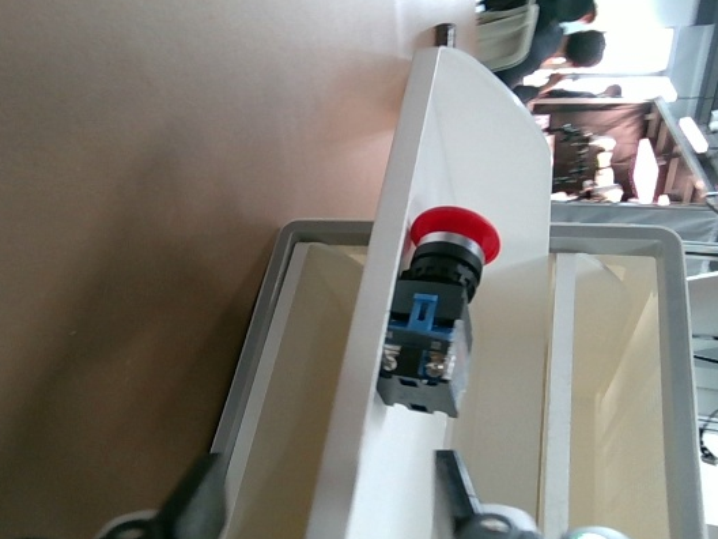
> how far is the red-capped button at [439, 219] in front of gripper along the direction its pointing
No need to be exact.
approximately 6 cm
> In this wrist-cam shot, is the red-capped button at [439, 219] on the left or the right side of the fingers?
right
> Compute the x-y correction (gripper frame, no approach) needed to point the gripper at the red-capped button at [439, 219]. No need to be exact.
4 cm to the right, 8 cm up
